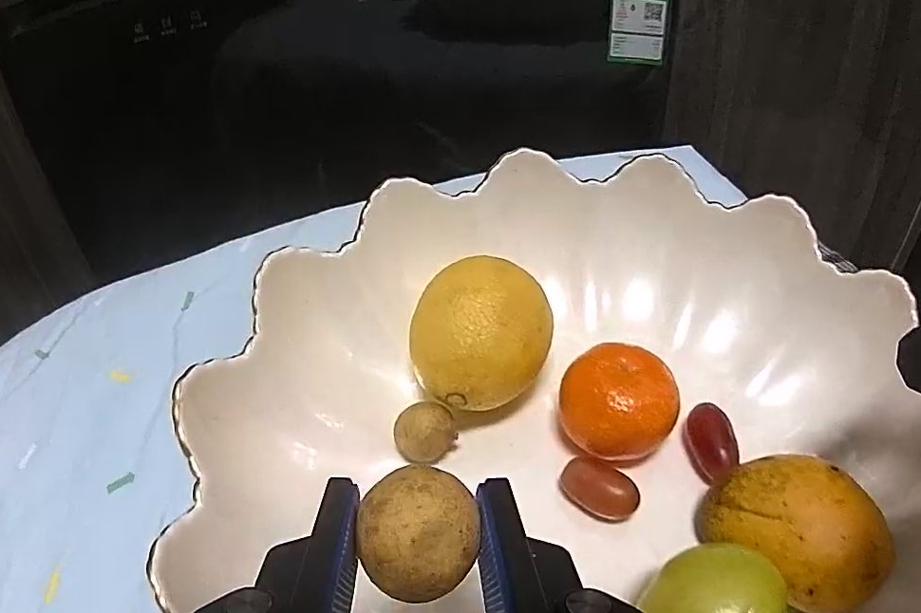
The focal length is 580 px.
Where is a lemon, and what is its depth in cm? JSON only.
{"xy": [479, 333], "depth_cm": 20.2}
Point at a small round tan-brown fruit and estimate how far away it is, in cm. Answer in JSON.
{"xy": [415, 526], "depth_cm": 10.3}
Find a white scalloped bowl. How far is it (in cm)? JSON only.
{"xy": [758, 329], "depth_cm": 22.3}
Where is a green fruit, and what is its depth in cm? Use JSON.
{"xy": [716, 590], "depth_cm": 13.3}
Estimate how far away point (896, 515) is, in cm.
15.3
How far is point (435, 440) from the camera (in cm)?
21.1
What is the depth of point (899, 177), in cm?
39.5
